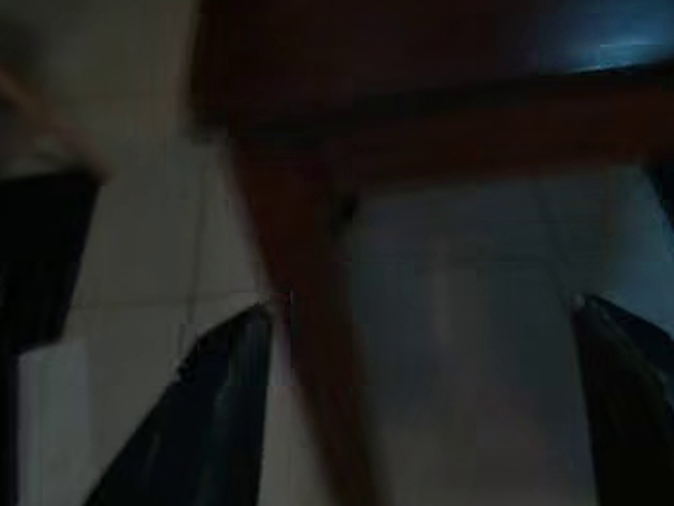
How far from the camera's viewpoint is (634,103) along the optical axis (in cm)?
31.9

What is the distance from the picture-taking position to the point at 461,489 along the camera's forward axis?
2.826ft

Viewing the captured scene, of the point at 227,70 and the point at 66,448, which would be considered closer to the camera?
the point at 227,70

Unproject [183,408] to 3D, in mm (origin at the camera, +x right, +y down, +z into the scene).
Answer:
(-17, 17, 88)

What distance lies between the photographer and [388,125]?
32.7cm

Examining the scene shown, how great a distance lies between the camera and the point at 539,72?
1.025 ft

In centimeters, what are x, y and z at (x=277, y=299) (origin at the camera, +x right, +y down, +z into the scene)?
(-3.0, 2.4, 42.0)

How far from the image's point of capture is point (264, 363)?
0.10 metres

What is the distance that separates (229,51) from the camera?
351 mm

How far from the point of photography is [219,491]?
79mm

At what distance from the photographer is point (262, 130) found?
332 millimetres

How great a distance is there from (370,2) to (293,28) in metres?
0.04

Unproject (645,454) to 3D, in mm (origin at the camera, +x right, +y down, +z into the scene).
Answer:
(33, 21, 84)

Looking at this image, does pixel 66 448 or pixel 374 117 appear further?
pixel 66 448

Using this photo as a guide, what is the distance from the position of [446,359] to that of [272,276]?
59.7cm

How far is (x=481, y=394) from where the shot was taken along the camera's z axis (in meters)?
0.93

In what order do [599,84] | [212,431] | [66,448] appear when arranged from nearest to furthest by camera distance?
[212,431]
[599,84]
[66,448]

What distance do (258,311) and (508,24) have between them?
266mm

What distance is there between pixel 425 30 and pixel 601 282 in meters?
0.75

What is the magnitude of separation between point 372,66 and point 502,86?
55 millimetres

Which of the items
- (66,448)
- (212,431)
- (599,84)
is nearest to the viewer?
(212,431)
